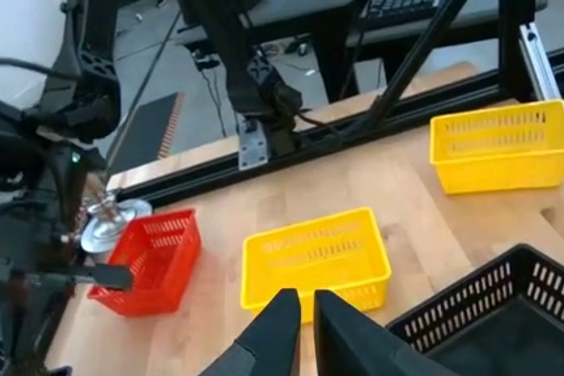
Estimate the straight-line distance from the gripper tips to the black basket located at <522, 326>. Use a full sentence.
Answer:
The black basket located at <522, 326> sits 35.1 cm from the gripper's fingertips.
